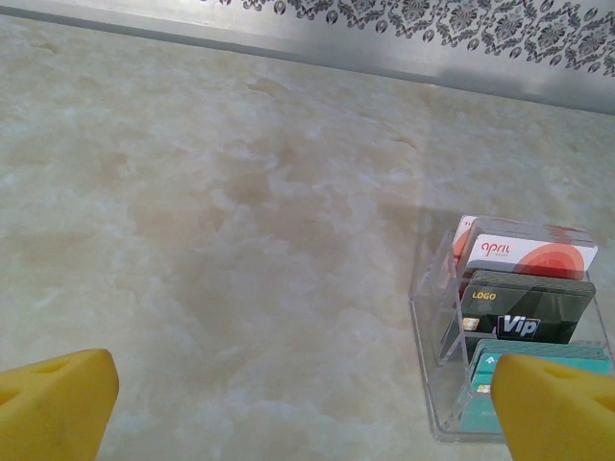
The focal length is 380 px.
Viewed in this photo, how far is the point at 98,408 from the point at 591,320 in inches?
14.23

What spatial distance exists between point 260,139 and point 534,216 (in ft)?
0.90

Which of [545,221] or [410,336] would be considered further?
[545,221]

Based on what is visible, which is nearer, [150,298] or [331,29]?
[150,298]

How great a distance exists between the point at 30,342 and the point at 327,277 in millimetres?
192

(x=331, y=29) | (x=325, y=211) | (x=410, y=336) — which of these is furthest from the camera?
(x=331, y=29)

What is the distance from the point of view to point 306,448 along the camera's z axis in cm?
21.6

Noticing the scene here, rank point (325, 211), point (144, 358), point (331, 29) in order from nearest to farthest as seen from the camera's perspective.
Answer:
point (144, 358), point (325, 211), point (331, 29)

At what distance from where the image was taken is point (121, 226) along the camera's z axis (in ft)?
0.90

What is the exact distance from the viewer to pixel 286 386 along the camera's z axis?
0.23 m

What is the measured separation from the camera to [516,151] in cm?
42.2

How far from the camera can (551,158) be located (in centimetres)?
42.7

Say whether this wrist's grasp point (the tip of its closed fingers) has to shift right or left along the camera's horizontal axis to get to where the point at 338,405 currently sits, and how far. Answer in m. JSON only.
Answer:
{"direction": "right", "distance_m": 0.022}

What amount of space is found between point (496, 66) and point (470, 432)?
1.458 ft

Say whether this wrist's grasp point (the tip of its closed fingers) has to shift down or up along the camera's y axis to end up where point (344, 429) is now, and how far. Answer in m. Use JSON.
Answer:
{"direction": "down", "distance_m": 0.083}

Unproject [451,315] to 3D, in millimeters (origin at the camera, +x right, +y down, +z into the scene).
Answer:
(94, 51, 235)

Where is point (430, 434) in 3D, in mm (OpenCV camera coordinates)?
(80, 125, 233)

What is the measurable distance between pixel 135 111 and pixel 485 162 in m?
0.35

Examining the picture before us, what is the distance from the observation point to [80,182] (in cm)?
28.7

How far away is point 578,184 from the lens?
1.342 ft

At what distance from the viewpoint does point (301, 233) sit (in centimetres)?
30.0

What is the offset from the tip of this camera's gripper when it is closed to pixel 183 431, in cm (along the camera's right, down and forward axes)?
(-6.7, 7.6, 11.5)

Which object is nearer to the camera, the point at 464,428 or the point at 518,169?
the point at 464,428

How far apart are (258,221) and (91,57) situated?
9.94 inches

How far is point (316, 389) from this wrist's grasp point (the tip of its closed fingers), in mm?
156

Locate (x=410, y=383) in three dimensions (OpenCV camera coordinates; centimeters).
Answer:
(7.3, 9.9, 24.9)

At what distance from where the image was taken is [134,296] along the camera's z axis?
24.6cm
